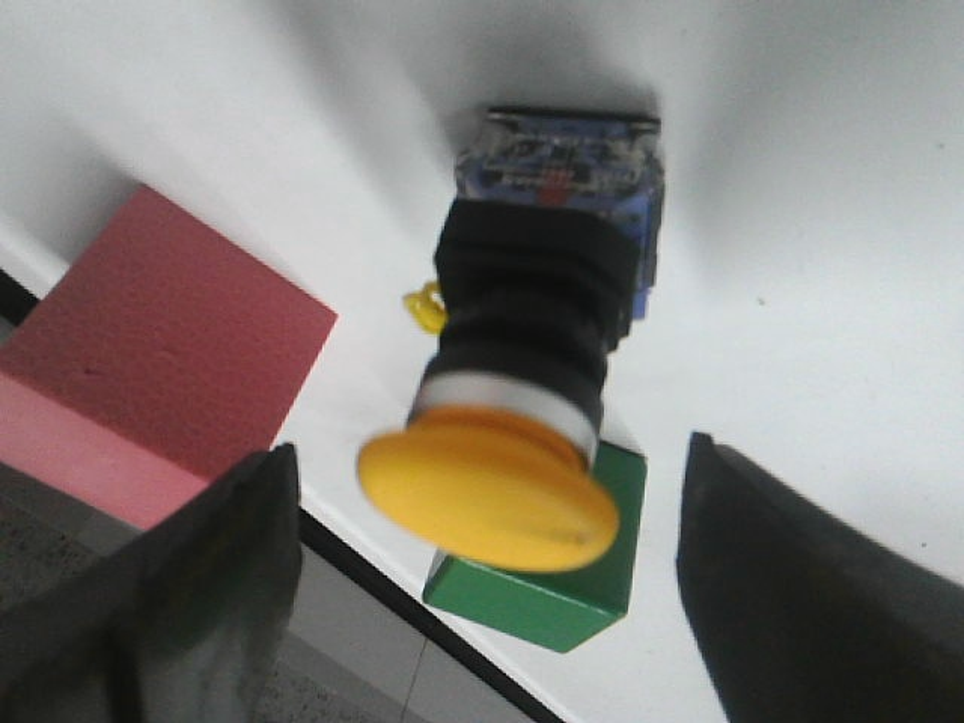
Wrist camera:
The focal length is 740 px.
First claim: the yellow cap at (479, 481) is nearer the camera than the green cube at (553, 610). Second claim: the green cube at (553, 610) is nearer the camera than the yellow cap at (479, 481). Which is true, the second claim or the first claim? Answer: The first claim.
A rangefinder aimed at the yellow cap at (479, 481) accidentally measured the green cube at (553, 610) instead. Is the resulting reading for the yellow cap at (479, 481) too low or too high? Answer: Too high.
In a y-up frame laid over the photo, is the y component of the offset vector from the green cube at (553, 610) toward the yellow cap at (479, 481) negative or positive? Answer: Positive.
